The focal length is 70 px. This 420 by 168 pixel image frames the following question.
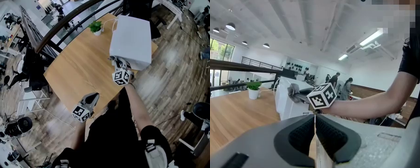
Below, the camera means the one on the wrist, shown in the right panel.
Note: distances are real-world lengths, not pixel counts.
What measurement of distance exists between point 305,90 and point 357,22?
3.134 metres

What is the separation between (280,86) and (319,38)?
15.201ft

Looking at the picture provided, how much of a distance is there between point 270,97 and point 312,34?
14.657 ft

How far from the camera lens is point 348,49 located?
301.5 centimetres

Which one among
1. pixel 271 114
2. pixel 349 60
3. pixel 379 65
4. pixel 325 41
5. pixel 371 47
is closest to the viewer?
pixel 271 114

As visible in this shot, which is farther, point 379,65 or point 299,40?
point 299,40

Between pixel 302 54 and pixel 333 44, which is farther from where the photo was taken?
pixel 302 54

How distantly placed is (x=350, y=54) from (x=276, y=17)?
478.3cm

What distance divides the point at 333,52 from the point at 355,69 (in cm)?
217.5

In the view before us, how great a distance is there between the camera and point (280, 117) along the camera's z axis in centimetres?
42.8

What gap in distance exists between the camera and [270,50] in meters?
5.185

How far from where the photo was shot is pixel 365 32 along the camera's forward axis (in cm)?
203.3

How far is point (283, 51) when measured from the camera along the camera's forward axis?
17.350ft

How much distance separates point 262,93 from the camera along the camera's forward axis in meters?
0.718

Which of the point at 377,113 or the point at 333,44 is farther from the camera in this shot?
the point at 333,44

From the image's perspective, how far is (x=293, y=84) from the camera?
336 millimetres

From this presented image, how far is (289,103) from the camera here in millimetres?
376

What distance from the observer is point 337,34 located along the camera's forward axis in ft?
9.673

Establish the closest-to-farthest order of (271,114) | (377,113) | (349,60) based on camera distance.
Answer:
(377,113)
(271,114)
(349,60)

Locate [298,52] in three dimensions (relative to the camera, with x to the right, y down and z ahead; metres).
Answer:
(-1.371, -2.580, 5.367)

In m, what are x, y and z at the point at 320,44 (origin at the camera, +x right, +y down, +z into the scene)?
(0.425, -2.903, 4.647)

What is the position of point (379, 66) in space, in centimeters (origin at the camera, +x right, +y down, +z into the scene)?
(322.6, -81.3, 270.9)

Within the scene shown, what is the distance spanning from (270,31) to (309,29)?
9.958 feet
